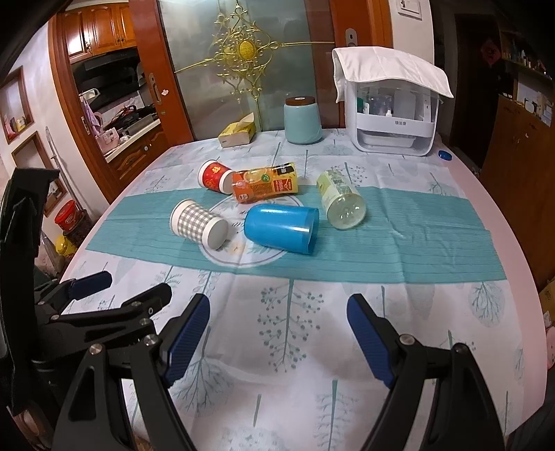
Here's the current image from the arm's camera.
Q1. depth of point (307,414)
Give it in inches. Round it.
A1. I'd estimate 7 in.

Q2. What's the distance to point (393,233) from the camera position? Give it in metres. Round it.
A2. Its depth is about 0.32 m.

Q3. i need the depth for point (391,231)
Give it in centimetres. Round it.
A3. Point (391,231) sits about 32 cm away.

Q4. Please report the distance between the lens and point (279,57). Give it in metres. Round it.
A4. Looks like 0.53 m.

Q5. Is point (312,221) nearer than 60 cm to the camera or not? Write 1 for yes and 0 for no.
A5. 1

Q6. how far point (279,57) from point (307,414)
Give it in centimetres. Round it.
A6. About 88 cm, straight-line.

